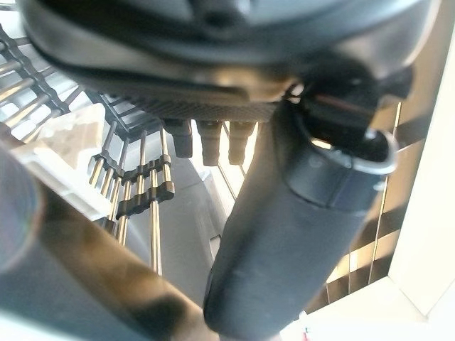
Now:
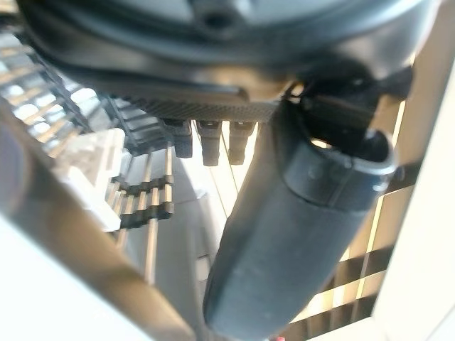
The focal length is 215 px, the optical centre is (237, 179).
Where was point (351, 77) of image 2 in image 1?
on the gripper
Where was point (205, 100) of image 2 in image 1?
on the gripper
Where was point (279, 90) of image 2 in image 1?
on the gripper
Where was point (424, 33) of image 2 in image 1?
on the gripper
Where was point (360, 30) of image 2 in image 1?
on the gripper
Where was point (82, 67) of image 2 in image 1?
on the gripper
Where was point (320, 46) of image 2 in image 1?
on the gripper
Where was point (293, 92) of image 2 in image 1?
on the gripper
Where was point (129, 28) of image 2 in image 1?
on the gripper
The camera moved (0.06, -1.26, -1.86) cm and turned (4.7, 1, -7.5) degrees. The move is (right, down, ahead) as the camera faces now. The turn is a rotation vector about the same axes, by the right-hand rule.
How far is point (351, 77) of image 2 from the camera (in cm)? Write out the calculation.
Match in image 1: it moves with the camera, so can't triangulate
Estimated depth ≈ 4.7 cm
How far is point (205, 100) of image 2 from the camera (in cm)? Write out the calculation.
Match in image 1: it moves with the camera, so can't triangulate
Estimated depth ≈ 5.8 cm
